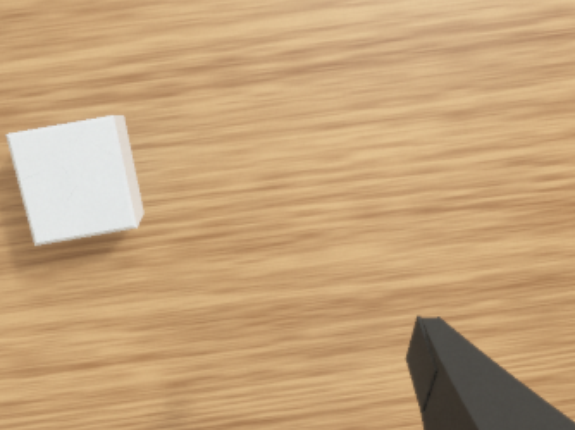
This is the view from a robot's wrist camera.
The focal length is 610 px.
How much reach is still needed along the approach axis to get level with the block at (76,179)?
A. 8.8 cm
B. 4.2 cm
A
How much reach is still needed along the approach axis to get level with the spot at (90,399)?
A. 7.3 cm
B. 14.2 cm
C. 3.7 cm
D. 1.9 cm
A
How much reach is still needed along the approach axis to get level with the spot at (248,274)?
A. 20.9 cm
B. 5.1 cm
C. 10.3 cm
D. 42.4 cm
C
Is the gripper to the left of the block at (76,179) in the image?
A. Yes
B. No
B
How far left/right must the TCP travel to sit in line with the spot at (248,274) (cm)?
1.9 cm to the right
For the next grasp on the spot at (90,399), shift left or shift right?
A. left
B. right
A
